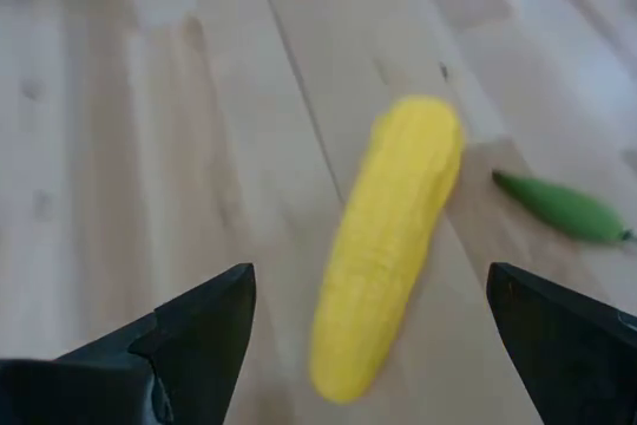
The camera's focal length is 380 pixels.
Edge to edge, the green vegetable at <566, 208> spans 1.8 centimeters.
